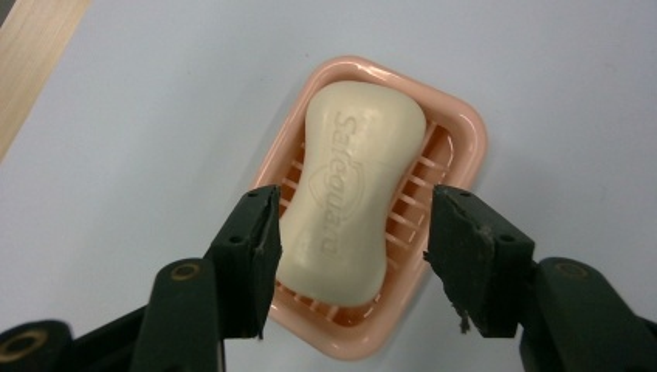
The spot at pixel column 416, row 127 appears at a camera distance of 137 mm.
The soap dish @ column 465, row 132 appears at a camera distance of 140 mm.
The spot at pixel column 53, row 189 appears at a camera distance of 217 mm.
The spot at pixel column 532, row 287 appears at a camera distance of 69 mm.
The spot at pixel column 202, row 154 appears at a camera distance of 197 mm.
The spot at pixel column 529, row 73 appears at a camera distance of 164 mm.
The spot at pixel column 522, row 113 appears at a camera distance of 163 mm.
